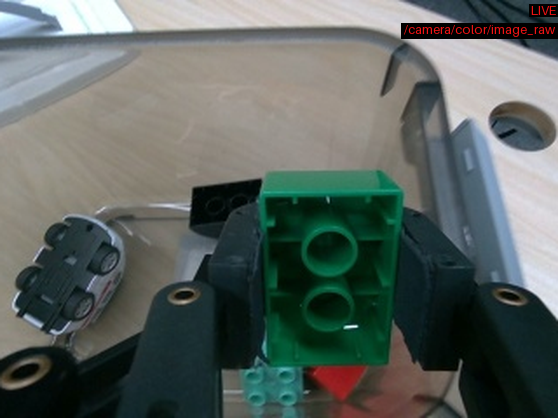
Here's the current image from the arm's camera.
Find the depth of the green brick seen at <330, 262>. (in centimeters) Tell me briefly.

That's 8.7 cm.

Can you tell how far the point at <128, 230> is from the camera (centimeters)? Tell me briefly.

About 27.4 cm.

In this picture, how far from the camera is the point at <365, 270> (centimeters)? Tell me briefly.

I'd estimate 9.1 cm.

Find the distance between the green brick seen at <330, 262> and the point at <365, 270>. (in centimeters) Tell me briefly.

Best guess: 1.0 cm.

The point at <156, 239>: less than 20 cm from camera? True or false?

False

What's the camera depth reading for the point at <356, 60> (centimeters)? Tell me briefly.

It's about 16.5 cm away.

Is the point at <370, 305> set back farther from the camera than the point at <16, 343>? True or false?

False

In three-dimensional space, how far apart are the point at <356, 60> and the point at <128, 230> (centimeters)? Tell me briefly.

It's about 19.6 cm.

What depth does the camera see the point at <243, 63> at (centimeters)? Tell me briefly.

It's 17.5 cm away.

